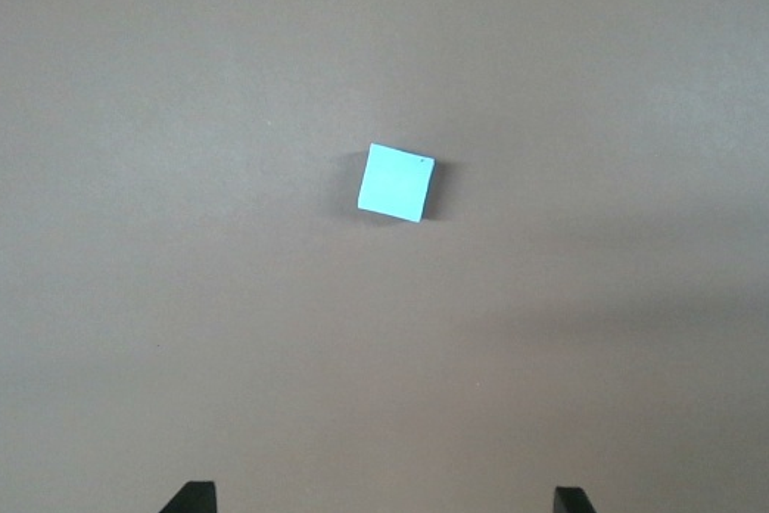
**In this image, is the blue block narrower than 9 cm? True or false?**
true

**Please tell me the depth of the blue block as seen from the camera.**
Measured from the camera, the blue block is 52.0 cm away.

